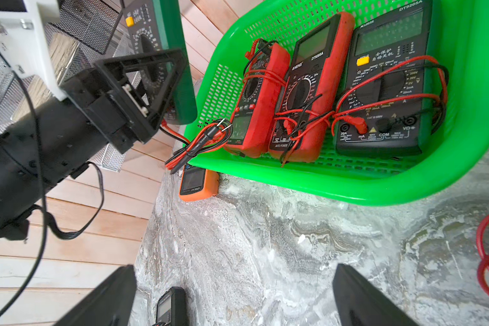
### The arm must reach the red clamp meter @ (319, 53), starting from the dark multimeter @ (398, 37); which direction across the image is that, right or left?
left

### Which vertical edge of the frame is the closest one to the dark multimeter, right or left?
right

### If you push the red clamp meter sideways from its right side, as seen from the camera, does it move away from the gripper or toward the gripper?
toward the gripper

